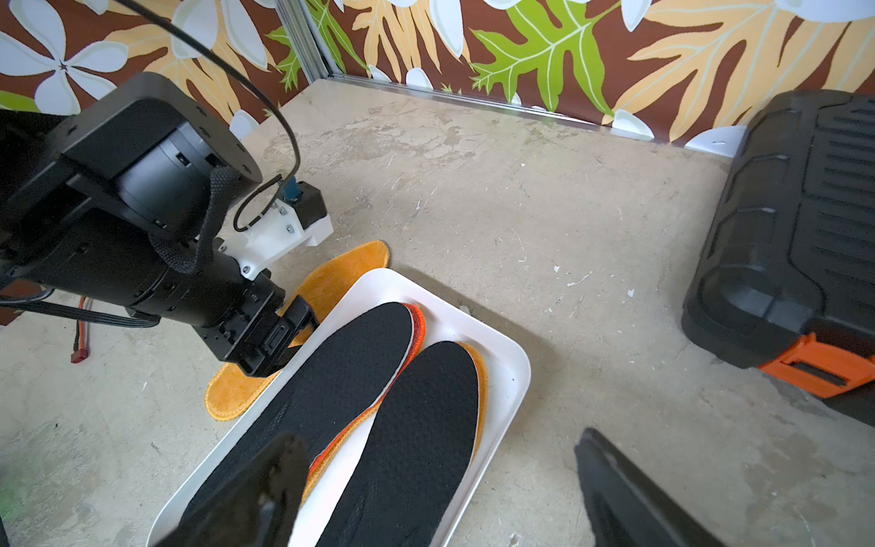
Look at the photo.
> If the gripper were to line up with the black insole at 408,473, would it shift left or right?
Left.
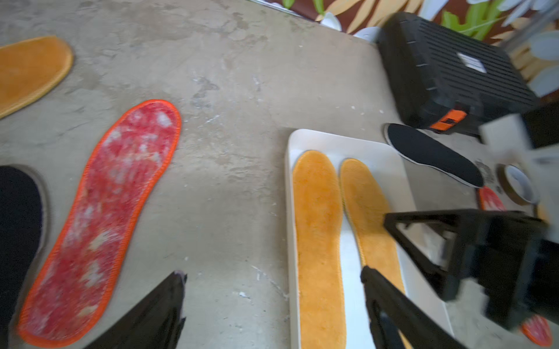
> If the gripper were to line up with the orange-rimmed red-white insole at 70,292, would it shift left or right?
Left.
